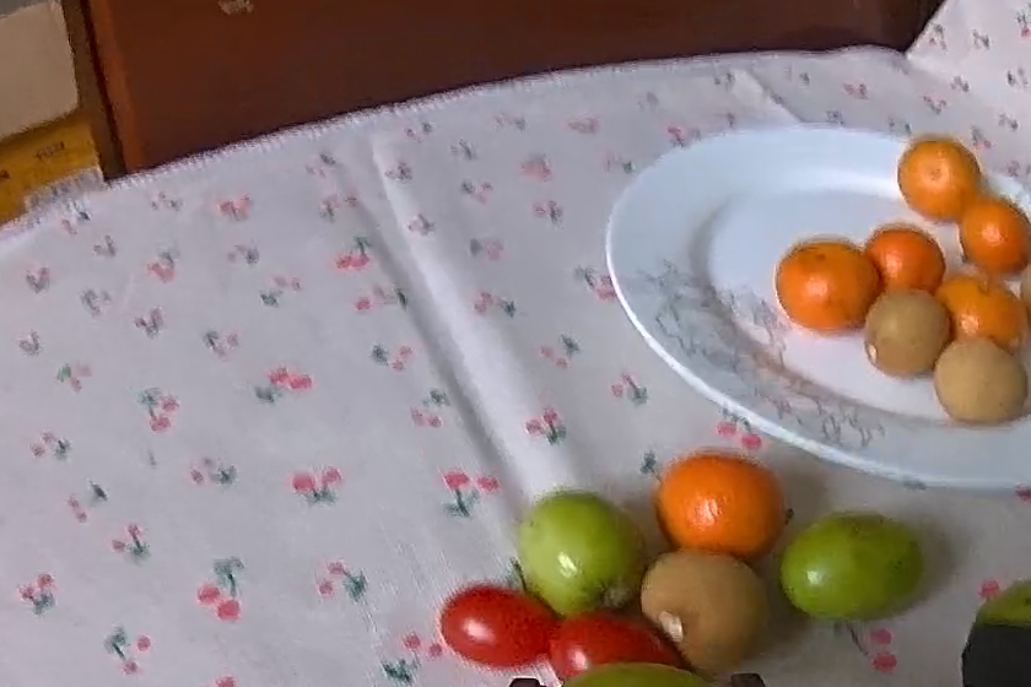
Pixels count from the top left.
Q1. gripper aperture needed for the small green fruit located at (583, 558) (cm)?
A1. 2.9

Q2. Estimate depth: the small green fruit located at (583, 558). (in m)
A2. 0.208

